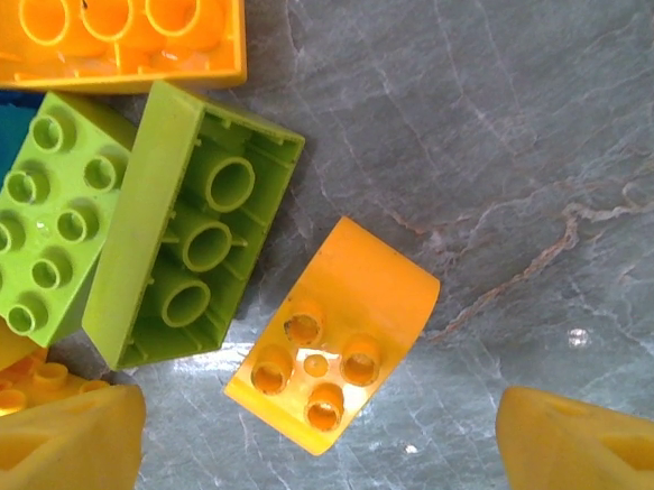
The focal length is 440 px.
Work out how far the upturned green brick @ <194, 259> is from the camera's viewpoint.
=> ~10.4 centimeters
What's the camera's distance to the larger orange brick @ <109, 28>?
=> ~9.8 centimeters
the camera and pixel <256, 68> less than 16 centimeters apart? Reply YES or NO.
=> YES
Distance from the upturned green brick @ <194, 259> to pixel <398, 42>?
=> ~7.3 centimeters
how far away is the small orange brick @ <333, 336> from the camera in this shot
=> ~10.6 centimeters
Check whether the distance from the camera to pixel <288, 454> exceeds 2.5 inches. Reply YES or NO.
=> YES
